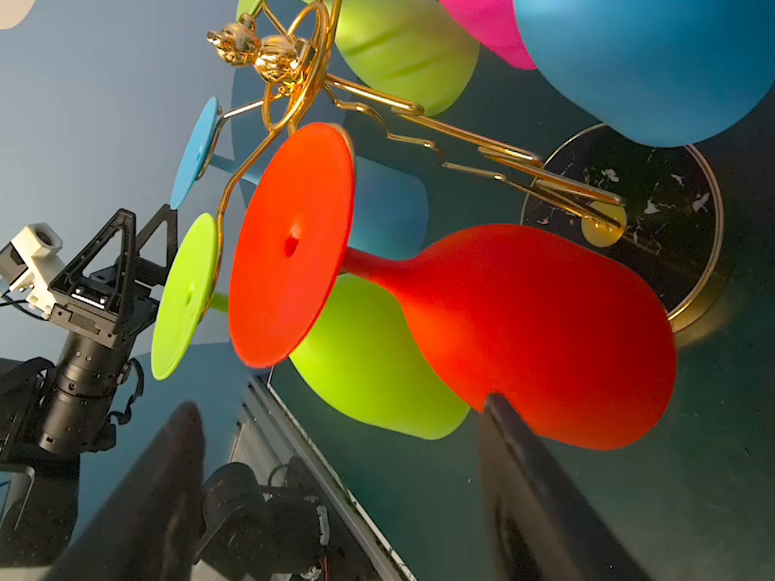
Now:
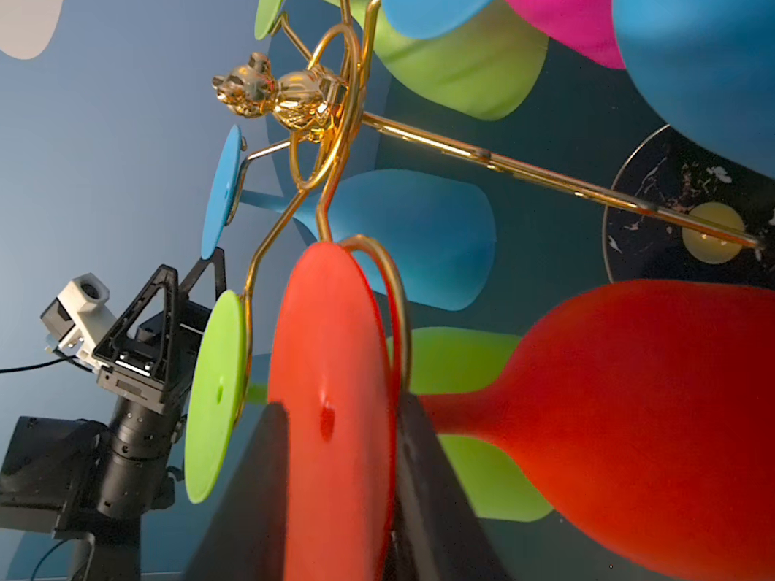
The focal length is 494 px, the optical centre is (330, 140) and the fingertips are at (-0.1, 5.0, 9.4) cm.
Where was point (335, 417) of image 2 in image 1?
[298, 242]
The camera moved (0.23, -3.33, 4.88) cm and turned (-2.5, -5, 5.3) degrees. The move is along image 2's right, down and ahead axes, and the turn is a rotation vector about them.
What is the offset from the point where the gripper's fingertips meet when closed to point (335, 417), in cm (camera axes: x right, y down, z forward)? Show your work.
In image 1: (298, 242)
Lens distortion: small
Without the rotation = (298, 242) rotated by (2.5, 5, -5.3) degrees = (350, 220)
Shift in y = 220 - 417 = -197 px
Pixels from centre = 220 - 140 = 80 px
Depth = (focal length · move down - pixels from centre · move ahead) / shift = (494 · (-3.33) - 80 · 4.88) / (-197) = (-1645.02 - 390.4) / (-197) = -2035.42 / (-197) = 10.3 cm
Right of the camera ≈ 0.1 cm
Down from the camera ≈ 5.4 cm
From the fingertips = (right, down, depth) - fingertips = (0.1, 5.4, 10.3) - (-0.1, 5.0, 9.4) = (0.2, 0.4, 0.9) cm
Would closing now pinch that exact spot? maybe
